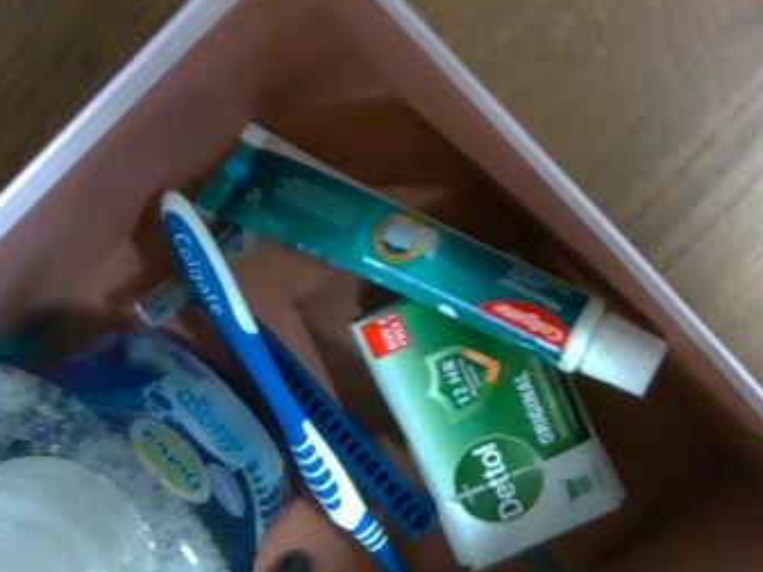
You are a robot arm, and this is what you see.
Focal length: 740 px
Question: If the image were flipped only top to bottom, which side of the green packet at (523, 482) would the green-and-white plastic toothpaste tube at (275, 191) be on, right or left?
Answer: left

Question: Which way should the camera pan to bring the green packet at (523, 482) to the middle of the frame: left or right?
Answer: right

